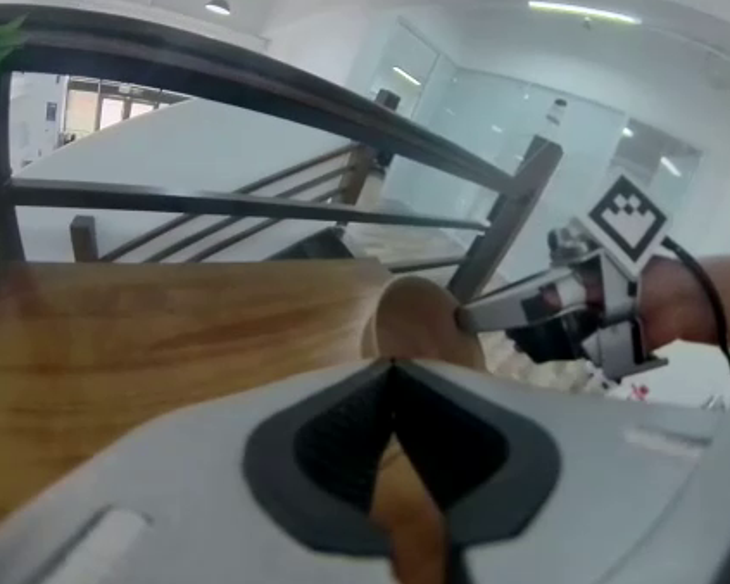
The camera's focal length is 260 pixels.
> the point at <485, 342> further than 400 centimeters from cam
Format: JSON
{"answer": false}
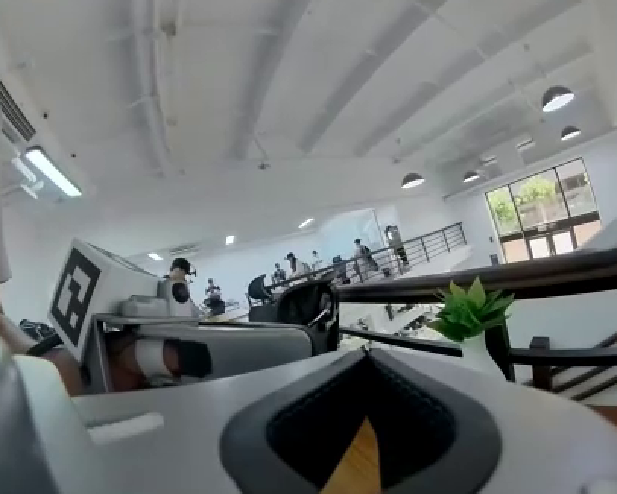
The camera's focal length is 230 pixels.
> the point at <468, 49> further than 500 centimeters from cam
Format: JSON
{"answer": false}
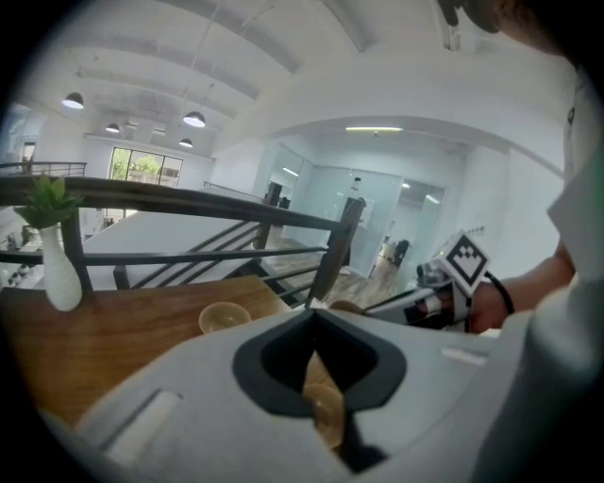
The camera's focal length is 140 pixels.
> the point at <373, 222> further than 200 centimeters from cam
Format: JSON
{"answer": true}
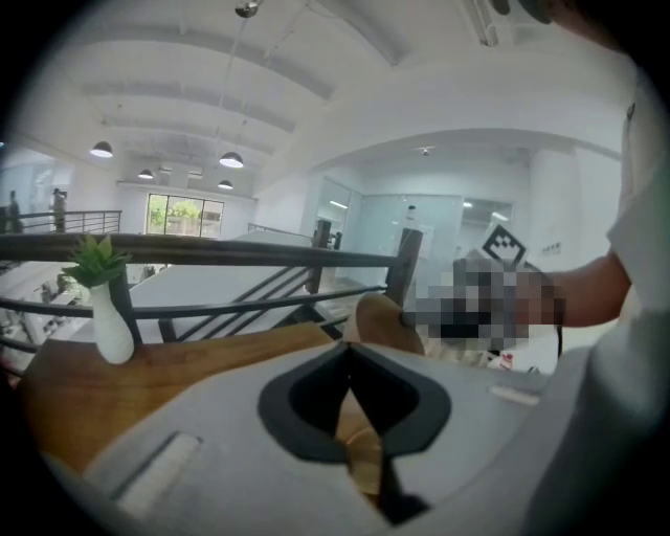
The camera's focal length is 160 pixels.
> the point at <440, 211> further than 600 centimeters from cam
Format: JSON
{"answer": false}
